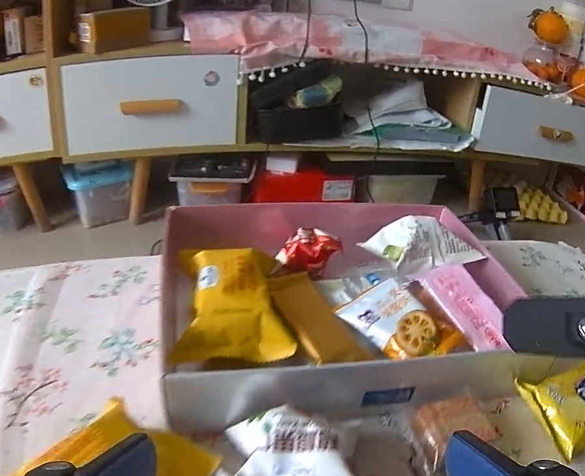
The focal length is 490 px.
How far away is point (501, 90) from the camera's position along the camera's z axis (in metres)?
1.043

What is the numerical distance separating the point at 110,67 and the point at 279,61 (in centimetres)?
33.7

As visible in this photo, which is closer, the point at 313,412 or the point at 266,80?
the point at 313,412

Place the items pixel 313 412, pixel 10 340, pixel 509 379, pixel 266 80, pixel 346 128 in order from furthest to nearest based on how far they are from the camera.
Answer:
pixel 346 128
pixel 266 80
pixel 10 340
pixel 509 379
pixel 313 412

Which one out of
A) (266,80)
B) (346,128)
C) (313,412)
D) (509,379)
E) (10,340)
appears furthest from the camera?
(346,128)

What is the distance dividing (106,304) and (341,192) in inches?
33.34

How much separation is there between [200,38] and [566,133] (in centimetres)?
92.7

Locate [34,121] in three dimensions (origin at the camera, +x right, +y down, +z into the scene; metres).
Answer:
(-0.534, -0.263, 0.900)

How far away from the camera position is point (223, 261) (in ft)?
1.064

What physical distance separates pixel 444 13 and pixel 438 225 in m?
1.109

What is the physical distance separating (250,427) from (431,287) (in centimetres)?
16.7

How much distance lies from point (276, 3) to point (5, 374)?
1.099m

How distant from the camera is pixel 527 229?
125.7 centimetres

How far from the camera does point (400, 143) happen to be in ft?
3.503

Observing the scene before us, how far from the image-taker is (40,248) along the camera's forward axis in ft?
3.291

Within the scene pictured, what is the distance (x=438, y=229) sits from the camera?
374 millimetres

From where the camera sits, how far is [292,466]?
20.1 centimetres

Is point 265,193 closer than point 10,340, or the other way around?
point 10,340

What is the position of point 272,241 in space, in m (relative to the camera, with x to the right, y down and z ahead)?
(-0.017, 0.003, 0.419)

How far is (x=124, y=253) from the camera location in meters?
1.008

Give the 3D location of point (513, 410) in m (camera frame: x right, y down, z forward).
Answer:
(0.146, 0.109, 0.281)

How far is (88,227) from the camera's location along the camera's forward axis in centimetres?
108.7

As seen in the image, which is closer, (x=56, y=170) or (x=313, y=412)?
(x=313, y=412)
